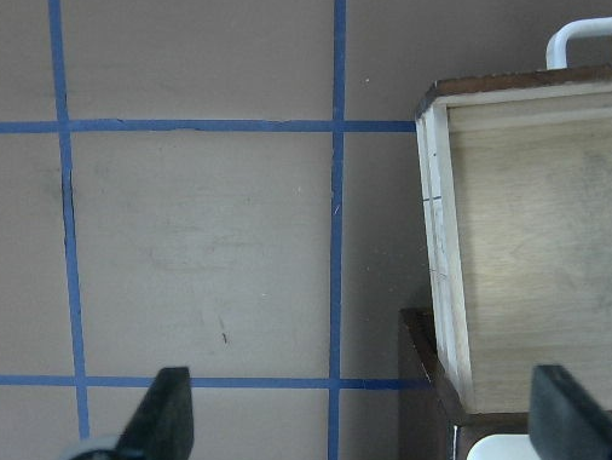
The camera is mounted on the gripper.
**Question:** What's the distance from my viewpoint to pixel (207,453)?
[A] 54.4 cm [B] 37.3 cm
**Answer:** A

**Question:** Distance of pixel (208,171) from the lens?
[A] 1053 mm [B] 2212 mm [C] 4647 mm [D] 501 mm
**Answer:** D

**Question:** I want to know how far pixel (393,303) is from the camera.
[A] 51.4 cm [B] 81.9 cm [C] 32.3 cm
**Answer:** A

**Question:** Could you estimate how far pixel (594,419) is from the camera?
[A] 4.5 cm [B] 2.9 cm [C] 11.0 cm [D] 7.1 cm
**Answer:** C

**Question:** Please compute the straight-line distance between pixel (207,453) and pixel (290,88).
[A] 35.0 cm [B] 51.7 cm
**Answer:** A

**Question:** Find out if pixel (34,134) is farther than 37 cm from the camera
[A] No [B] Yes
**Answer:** B

